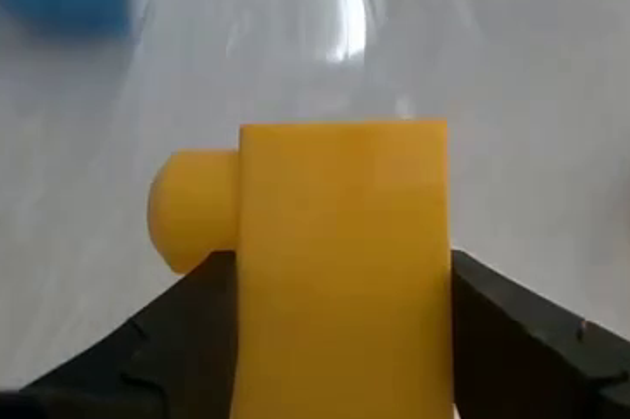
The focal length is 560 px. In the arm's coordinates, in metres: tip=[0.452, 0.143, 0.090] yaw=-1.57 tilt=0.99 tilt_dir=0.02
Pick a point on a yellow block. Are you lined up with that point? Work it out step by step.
Yellow block: at (344, 293)
Where the gripper would land if lowered vertically: (333, 283)
Gap right in the image ≈ 0.001 m
Gap up in the image ≈ -0.007 m
Image right, in the arm's axes = (cos(yaw), sin(yaw)) = (cos(-1.57), sin(-1.57)) = (0.001, -1.000)
Image up, in the arm's axes = (-sin(yaw), cos(yaw)) = (1.000, 0.001)
Move = gap right * image right + gap up * image up = 0.001 * (0.001, -1.000) + (-0.007) * (1.000, 0.001) = (-0.007, -0.001) m
New position = tip + move = (0.452, 0.143) + (-0.007, -0.001) = (0.445, 0.142) m
Length of the move = sqrt((-0.007)^2 + (-0.001)^2) = 0.007 m
Lined up (within 0.02 m)? 0.007 < 0.02, so yes
